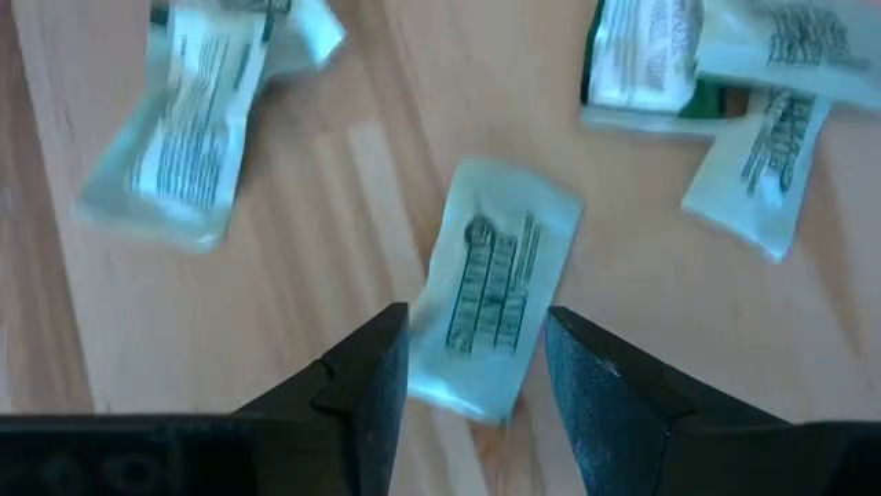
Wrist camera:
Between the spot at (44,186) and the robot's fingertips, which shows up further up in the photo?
the spot at (44,186)
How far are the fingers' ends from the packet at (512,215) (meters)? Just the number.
0.03
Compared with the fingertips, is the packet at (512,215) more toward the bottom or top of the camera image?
top
